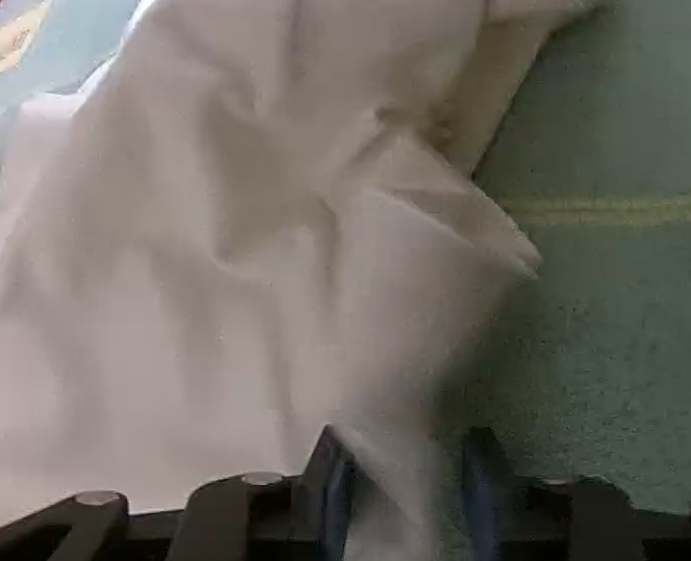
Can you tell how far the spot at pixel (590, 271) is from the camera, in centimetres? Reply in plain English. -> In this image, the depth of the spot at pixel (590, 271) is roughly 17.0 cm.
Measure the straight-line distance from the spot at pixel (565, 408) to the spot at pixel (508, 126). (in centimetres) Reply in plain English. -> The spot at pixel (565, 408) and the spot at pixel (508, 126) sit about 8.7 cm from each other.
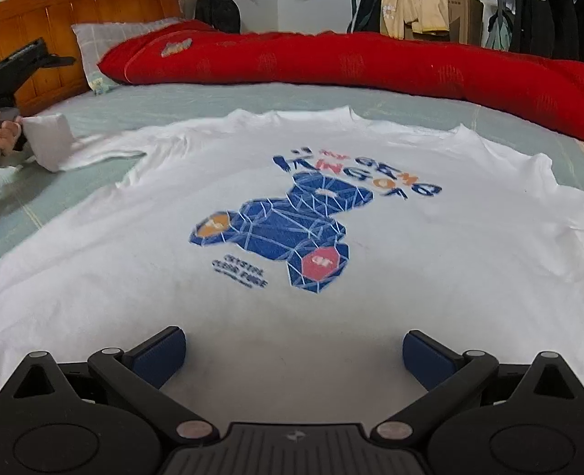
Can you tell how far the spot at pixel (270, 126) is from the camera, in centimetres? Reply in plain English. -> In this image, the depth of the spot at pixel (270, 126) is roughly 38.8 cm.
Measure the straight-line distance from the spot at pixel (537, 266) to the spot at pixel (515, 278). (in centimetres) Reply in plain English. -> The spot at pixel (537, 266) and the spot at pixel (515, 278) sit about 2.5 cm from each other.
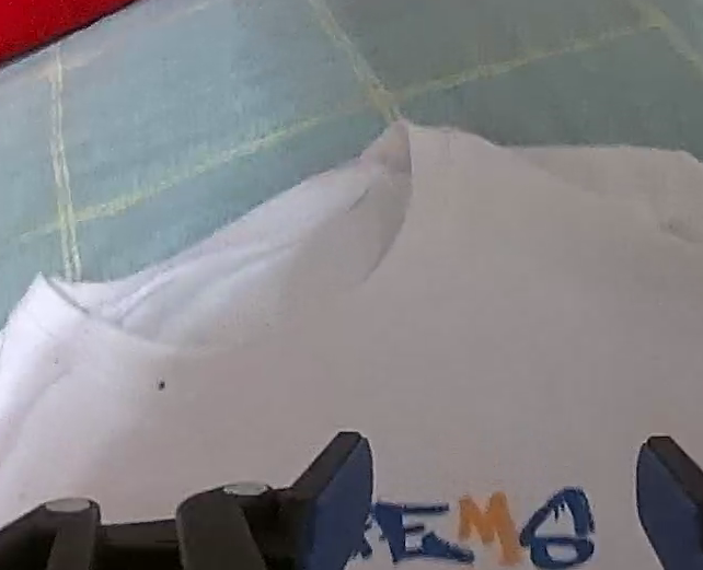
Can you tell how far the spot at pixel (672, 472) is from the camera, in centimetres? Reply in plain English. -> In this image, the depth of the spot at pixel (672, 472) is roughly 11.2 cm.
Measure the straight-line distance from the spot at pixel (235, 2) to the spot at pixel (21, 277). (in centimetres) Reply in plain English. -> The spot at pixel (235, 2) and the spot at pixel (21, 277) sit about 20.2 cm from each other.
